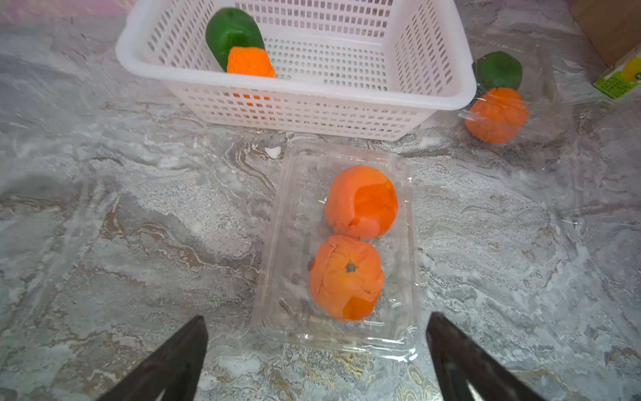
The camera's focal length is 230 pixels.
If you slide a sheet of paper down over the printed photo from its top edge, which of the bright orange at pixel (x=346, y=273) or the dark green fruit at pixel (x=497, y=67) gets hidden first?

the dark green fruit

Counting the bright orange at pixel (x=346, y=273) and the dark green fruit at pixel (x=497, y=67), how many lie further left in the image than the dark green fruit at pixel (x=497, y=67): none or one?

one

If you read the photo like a line of Hebrew text, does the dark green fruit at pixel (x=497, y=67) come before or after the middle?

before

In the OpenGL convention, where the camera looks down the negative z axis, which object has the more negative z value, the bright orange at pixel (x=346, y=273) or the dark green fruit at pixel (x=497, y=67)?

the dark green fruit

To get the bright orange at pixel (x=346, y=273) sharp after focusing on the dark green fruit at pixel (x=497, y=67), would the focus have to move closer in?

yes

In OpenGL-style texture coordinates with v = 0 at the bottom of the image, which has the smaller v, the dark green fruit at pixel (x=497, y=67) or the bright orange at pixel (x=346, y=273)?

the bright orange

